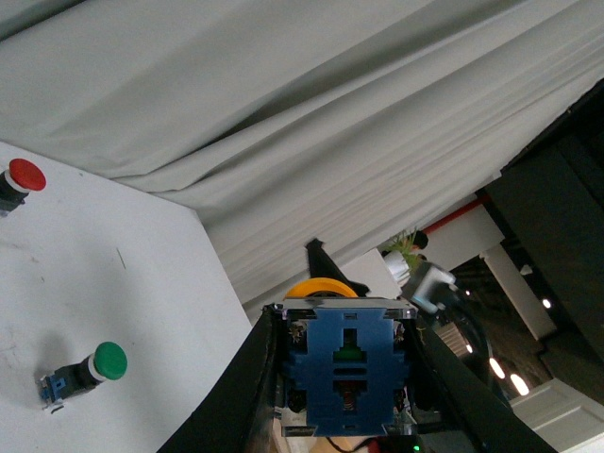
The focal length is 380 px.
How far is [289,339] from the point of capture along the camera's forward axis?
0.291 feet

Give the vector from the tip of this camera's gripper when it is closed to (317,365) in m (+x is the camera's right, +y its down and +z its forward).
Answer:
(-0.005, 0.009, -0.016)

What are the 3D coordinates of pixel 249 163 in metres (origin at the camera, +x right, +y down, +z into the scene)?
(-0.109, -0.140, 0.775)

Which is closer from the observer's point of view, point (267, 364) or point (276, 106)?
point (267, 364)

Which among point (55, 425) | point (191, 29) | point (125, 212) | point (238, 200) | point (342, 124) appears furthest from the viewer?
point (238, 200)

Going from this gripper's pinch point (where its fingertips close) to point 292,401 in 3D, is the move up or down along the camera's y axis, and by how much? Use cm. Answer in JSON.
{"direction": "down", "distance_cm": 1.9}

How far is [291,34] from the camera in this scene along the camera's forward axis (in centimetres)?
51.1

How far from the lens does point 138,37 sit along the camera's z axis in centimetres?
40.4

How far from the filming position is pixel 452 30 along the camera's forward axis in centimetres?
67.0

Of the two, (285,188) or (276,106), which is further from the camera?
(285,188)

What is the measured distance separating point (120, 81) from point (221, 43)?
132 millimetres

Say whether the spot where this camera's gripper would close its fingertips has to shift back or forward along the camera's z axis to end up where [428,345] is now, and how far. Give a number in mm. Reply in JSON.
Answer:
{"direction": "back", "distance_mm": 19}

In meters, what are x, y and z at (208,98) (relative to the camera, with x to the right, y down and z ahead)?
(-0.140, -0.197, 0.556)

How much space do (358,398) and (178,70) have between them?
19.55 inches

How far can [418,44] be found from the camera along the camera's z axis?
664mm

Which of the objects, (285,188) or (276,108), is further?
(285,188)

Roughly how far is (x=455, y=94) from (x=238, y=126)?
519 millimetres

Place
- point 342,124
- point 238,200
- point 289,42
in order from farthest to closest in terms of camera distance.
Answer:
point 238,200 > point 342,124 > point 289,42

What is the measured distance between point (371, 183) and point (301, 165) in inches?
12.13

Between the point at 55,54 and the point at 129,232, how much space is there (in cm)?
31.3

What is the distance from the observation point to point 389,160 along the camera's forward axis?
1046 millimetres

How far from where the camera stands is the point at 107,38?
387 millimetres

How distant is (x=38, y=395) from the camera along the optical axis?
0.353m

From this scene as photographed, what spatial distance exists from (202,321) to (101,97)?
417 mm

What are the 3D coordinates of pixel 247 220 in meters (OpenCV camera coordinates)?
(-0.140, -0.029, 0.962)

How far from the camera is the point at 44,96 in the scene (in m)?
0.425

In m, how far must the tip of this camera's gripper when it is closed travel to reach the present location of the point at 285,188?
0.851
